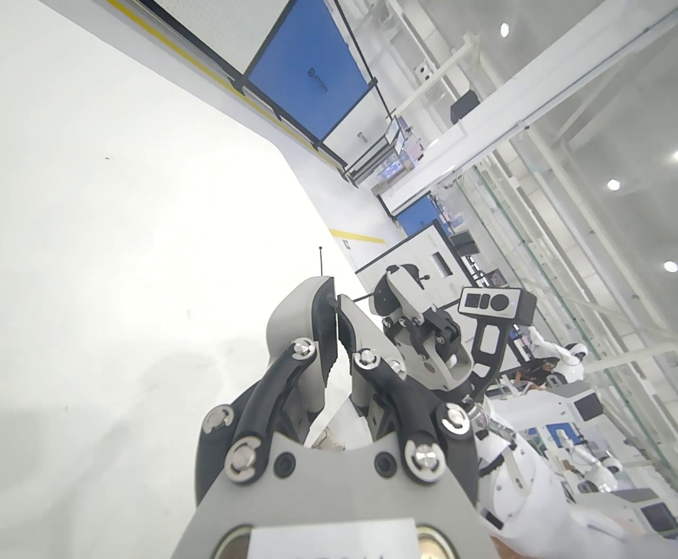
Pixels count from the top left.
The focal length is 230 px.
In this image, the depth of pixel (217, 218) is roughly 0.32 m.
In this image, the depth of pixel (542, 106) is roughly 2.14 m.
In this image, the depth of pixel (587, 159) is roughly 2.95 m.
